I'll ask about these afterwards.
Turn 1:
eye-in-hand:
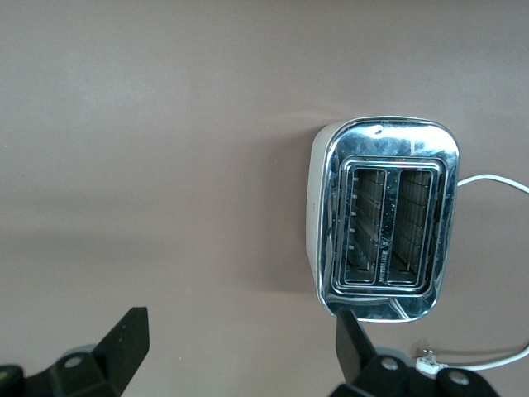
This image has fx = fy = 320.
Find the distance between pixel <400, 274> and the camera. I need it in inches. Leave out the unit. 16
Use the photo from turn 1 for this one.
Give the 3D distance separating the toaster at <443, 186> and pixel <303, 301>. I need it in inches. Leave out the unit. 13
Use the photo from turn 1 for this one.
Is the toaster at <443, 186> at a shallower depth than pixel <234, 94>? yes
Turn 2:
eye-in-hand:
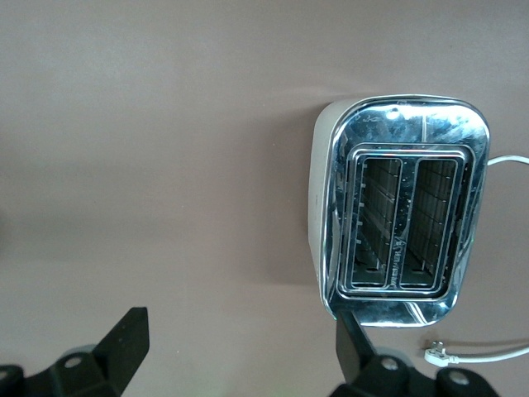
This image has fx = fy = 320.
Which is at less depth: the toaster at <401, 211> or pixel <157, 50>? toaster at <401, 211>
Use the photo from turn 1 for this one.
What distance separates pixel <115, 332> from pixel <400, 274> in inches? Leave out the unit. 14
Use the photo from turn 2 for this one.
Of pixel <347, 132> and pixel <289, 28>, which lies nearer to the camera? pixel <347, 132>
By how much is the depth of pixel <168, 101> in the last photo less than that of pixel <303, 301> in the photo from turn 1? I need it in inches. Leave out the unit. 5
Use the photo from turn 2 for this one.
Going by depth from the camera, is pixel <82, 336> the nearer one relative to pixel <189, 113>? no
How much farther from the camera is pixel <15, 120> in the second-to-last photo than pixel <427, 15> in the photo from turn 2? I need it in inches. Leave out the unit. 4
